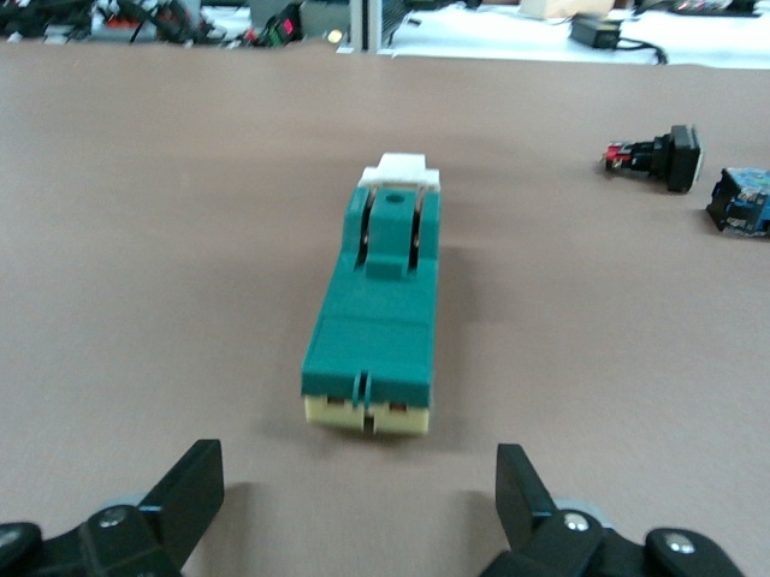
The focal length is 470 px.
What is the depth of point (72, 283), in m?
0.233
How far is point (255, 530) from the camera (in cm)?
14.1
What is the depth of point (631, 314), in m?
0.226
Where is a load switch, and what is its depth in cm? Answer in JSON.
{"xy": [378, 321], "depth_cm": 17.1}
